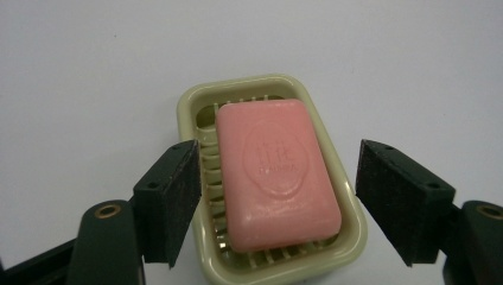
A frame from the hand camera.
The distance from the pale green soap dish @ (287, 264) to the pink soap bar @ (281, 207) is three centimetres.
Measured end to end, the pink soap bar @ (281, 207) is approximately eight centimetres.
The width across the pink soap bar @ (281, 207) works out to five centimetres.
